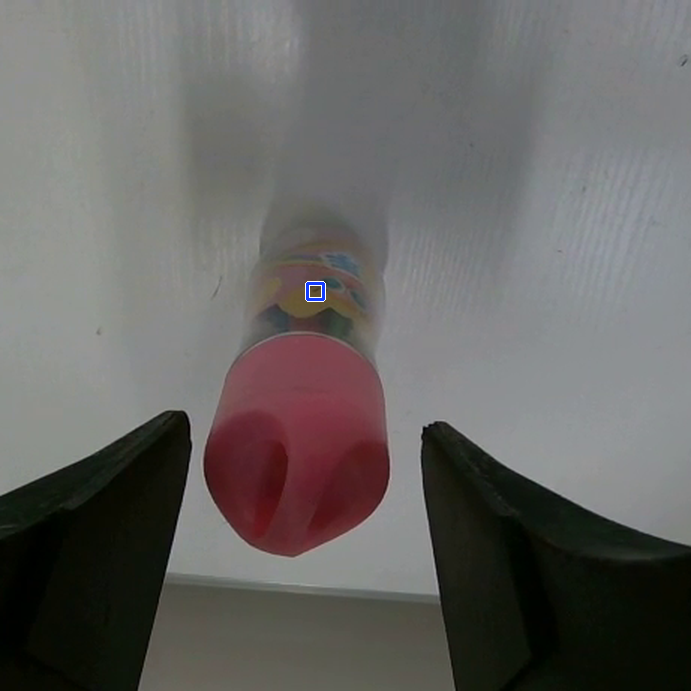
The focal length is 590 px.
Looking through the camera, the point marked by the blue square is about 16.7cm away.
